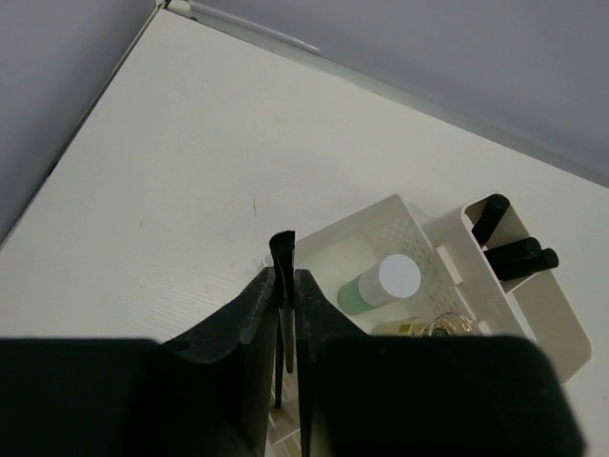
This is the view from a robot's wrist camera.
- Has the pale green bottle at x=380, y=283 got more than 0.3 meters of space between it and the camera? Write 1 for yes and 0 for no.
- 0
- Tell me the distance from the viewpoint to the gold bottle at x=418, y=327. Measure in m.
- 0.264 meters
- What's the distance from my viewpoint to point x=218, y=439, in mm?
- 62 millimeters
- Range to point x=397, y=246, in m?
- 0.321 meters
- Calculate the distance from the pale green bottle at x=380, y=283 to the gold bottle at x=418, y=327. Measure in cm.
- 5.1 centimeters
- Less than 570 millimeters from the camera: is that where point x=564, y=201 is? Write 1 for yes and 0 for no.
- 1
